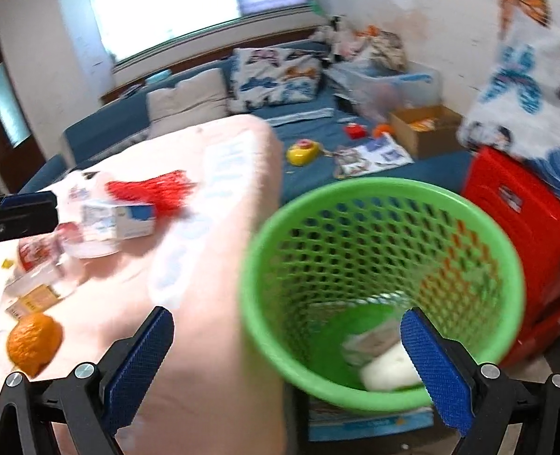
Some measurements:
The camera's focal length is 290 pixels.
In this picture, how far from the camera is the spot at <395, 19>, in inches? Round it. 40 in.
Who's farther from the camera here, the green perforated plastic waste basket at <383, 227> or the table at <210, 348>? The green perforated plastic waste basket.
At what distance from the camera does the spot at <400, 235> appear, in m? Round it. 0.36 m.
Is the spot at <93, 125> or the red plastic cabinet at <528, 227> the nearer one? The red plastic cabinet at <528, 227>.
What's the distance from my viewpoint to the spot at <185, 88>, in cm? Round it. 172 cm.
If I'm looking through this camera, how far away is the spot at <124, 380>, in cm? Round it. 7 cm.
